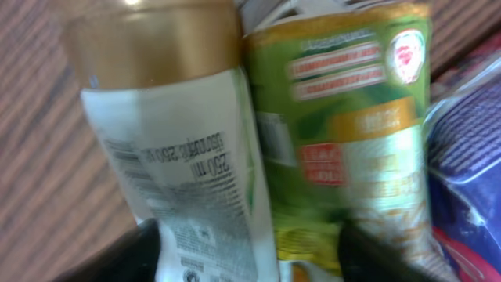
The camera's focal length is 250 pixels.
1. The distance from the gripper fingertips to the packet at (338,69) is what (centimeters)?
roughly 6.5 cm
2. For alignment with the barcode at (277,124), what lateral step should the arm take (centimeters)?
Roughly 1.0 cm right.
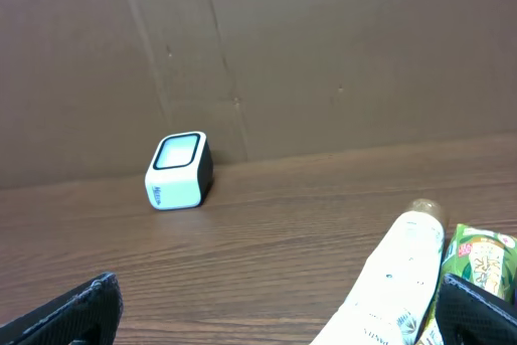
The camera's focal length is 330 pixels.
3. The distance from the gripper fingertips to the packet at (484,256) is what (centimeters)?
roughly 24.1 cm
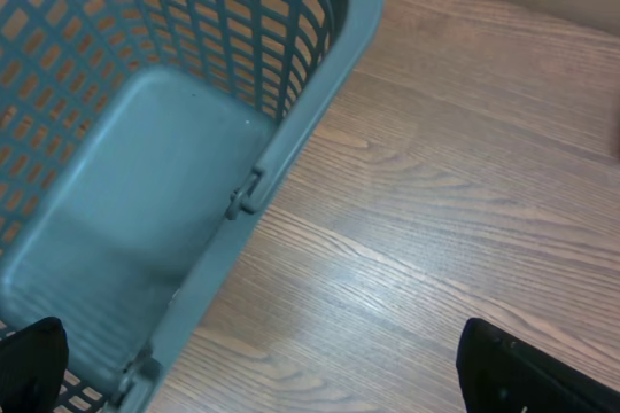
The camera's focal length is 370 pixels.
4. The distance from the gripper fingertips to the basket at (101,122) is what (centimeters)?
roughly 44.4 cm
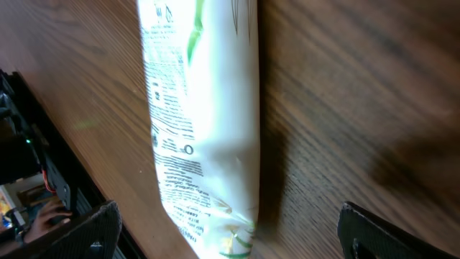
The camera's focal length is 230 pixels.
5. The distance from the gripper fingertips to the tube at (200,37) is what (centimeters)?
roughly 7.6 cm
